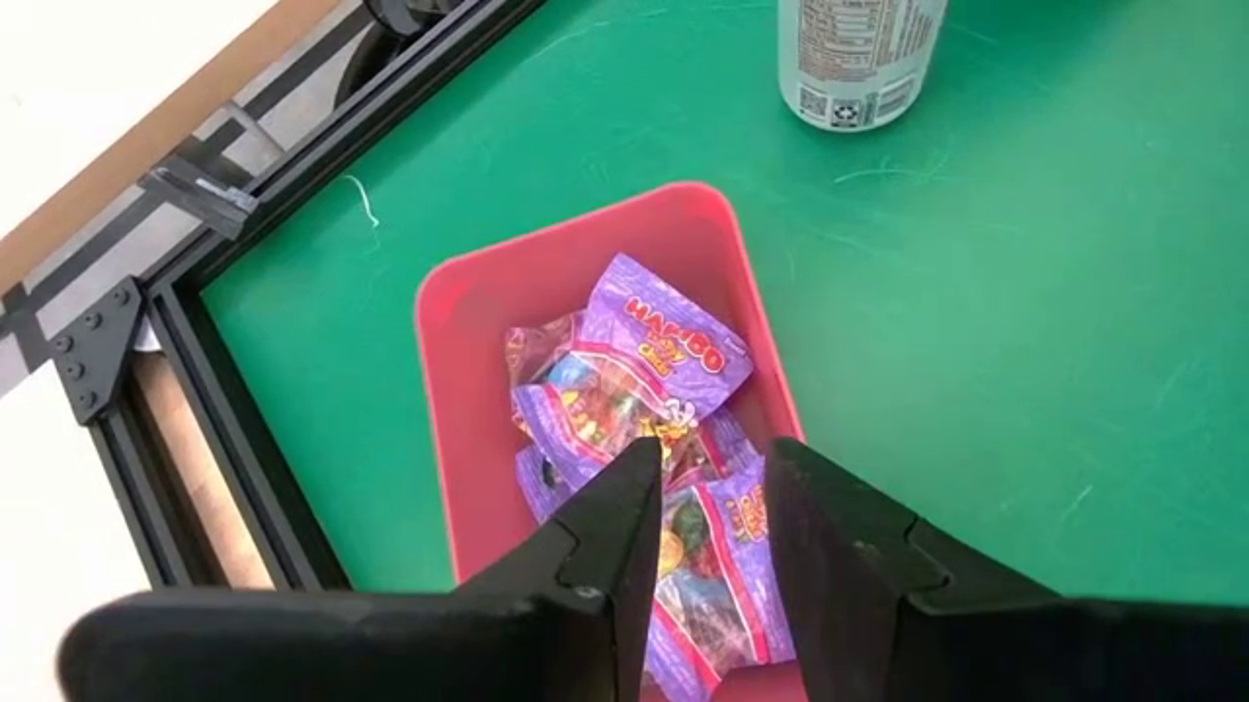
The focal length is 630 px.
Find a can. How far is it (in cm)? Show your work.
Location: (855, 45)
Edges: (779, 66), (927, 66)
Size in pixels = 927 - 779 = 148 px
True size ≈ 6.0 cm
Depth = focal length * true size / size in pixels = 630 * 6.0 / 148 = 25.5 cm
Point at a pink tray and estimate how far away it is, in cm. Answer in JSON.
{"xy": [514, 283], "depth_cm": 25.9}
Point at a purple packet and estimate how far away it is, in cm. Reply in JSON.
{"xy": [717, 621], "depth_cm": 21.2}
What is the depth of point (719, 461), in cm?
25.1
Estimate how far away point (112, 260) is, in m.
1.51
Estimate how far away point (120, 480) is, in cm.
31.8
